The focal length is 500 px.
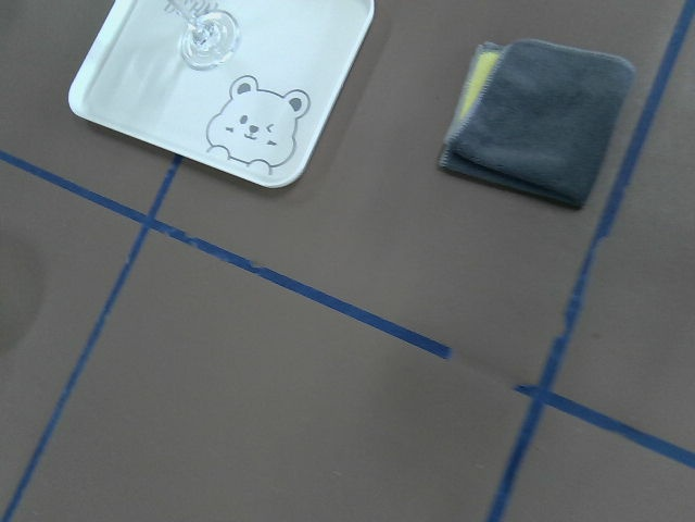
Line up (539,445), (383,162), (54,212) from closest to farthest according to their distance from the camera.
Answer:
(539,445) < (383,162) < (54,212)

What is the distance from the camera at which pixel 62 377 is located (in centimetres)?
49.6

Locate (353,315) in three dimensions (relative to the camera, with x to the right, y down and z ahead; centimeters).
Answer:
(0.4, 4.8, 43.0)

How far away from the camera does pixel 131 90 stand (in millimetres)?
555

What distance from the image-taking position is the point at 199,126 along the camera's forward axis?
518mm

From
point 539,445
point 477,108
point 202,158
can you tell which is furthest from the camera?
point 202,158

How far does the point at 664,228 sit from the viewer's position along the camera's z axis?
37.9cm

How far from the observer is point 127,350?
0.483 meters

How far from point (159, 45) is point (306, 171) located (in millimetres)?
247

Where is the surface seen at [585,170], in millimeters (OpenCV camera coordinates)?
(186, -70, 394)

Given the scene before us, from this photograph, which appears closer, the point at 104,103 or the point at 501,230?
the point at 501,230

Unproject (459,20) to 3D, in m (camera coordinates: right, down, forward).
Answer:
(0.103, -0.222, 0.467)

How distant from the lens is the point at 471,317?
1.321 ft

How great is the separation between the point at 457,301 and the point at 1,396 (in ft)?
1.533

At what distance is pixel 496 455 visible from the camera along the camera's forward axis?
0.375m

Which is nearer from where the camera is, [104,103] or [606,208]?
[606,208]

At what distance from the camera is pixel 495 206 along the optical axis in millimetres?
418

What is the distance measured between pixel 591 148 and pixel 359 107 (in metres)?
0.205

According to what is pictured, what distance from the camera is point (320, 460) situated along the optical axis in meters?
0.410

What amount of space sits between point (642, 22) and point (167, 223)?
467mm

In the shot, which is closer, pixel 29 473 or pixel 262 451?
pixel 262 451

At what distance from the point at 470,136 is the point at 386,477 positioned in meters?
0.282

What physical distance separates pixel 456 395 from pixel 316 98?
0.990 ft
